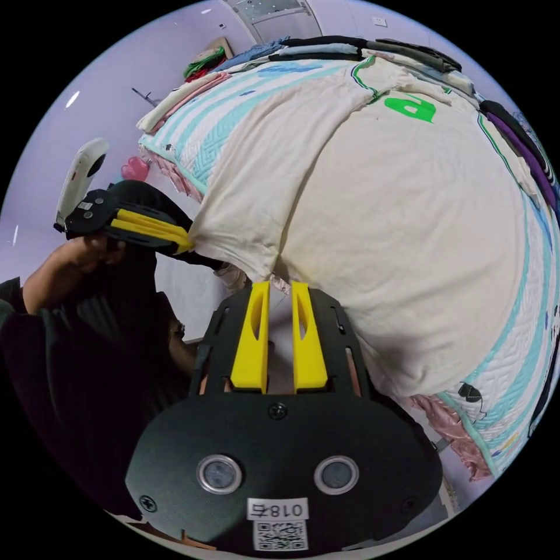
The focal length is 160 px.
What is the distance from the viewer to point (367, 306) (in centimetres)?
13.3

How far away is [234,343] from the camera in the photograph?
7.4 cm

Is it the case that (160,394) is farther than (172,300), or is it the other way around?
(172,300)

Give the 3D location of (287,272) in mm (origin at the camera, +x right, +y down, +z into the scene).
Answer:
(10, -15, 182)

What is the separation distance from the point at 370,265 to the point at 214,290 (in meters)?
0.938

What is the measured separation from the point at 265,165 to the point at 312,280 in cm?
13.0

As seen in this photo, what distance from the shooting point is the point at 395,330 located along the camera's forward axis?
123 millimetres

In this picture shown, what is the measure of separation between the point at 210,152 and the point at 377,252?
0.273 meters

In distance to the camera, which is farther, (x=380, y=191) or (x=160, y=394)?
(x=160, y=394)

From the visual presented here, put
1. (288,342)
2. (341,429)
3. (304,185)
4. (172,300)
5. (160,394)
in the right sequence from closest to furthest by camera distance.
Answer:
1. (341,429)
2. (304,185)
3. (160,394)
4. (288,342)
5. (172,300)

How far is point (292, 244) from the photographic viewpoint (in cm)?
16.0

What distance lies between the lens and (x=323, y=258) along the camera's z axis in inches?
5.73

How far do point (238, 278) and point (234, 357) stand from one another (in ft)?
2.259

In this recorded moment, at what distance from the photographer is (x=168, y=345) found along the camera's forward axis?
265 millimetres

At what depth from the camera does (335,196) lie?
0.410 feet

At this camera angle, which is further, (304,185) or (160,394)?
(160,394)

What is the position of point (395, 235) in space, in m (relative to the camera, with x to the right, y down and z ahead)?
(0.091, -0.038, 0.106)

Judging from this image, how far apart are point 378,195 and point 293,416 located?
151 mm

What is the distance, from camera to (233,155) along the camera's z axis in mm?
163

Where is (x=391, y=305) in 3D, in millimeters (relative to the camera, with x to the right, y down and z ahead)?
(96, 17, 121)

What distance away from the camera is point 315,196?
13.4cm

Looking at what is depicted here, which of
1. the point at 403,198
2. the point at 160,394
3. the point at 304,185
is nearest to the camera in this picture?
the point at 403,198

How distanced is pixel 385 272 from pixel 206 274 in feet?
3.303
